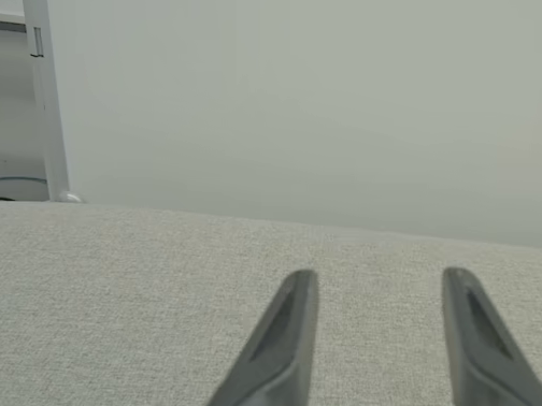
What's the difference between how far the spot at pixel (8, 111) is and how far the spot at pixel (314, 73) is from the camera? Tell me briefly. The spot at pixel (8, 111) is 1227mm farther back.
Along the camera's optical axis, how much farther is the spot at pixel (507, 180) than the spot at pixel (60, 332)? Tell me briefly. Looks like 342mm.
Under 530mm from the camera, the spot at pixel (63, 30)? No
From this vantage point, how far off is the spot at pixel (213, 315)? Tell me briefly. Looks like 335mm.
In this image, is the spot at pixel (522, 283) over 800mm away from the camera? No
